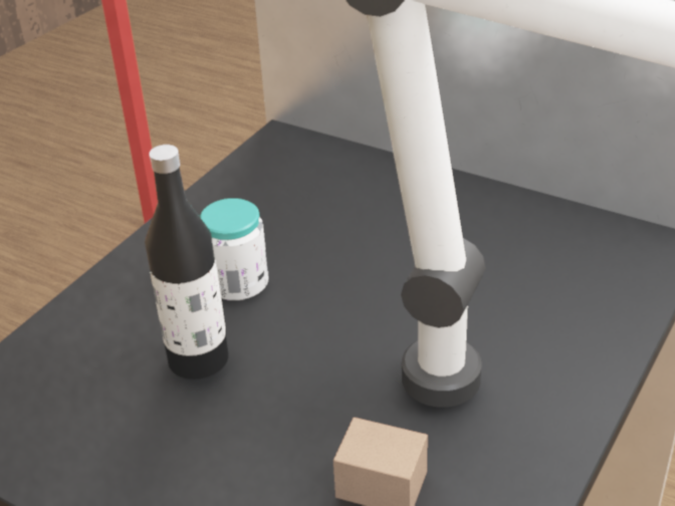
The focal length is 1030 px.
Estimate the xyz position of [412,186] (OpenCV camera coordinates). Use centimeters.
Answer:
(7.6, -6.8, 104.5)

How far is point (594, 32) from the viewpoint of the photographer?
35.59 inches

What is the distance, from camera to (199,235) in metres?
1.15

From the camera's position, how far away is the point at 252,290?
1359 mm

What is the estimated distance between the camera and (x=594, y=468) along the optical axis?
3.664ft

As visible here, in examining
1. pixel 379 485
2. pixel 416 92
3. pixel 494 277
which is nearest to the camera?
pixel 416 92

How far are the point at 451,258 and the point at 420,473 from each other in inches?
9.04

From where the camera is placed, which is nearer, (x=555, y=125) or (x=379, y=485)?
(x=379, y=485)

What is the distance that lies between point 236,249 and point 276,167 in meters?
0.34

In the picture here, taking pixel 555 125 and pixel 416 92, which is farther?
pixel 555 125

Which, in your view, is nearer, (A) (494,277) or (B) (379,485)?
(B) (379,485)

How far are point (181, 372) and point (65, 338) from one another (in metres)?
0.18

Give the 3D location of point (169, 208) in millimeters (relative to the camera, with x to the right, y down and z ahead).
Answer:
(-184, -49, 1123)

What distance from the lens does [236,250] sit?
1310mm

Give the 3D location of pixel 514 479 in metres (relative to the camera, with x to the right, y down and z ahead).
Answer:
(0.191, 0.244, 1.109)

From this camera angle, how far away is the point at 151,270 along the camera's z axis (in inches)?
46.14

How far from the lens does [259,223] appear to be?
1.34m

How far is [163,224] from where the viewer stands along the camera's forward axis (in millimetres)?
1130

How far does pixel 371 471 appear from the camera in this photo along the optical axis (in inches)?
41.39

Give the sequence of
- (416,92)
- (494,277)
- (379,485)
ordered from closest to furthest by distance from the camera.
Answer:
(416,92) < (379,485) < (494,277)

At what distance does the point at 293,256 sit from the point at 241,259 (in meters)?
0.13

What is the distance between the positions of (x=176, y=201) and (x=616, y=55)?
625 millimetres

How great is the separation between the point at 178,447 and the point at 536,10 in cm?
61.8
